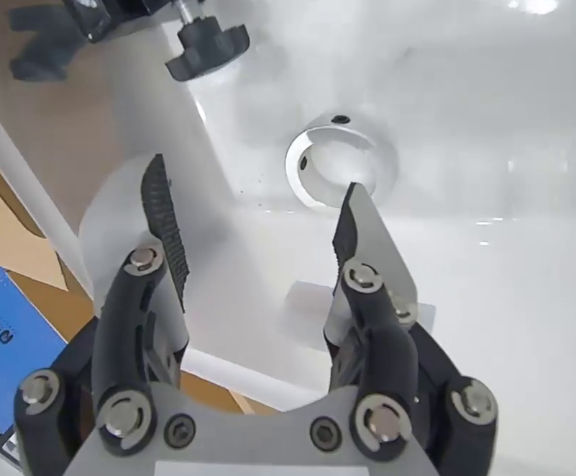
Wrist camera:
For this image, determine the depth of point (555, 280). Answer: I'd estimate 0.165 metres.
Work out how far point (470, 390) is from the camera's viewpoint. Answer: Looks like 0.083 metres.
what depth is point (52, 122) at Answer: About 0.119 metres from the camera.
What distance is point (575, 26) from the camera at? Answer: It's about 0.102 metres away.
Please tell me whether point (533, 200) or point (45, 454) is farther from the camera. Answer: Point (533, 200) is further away.
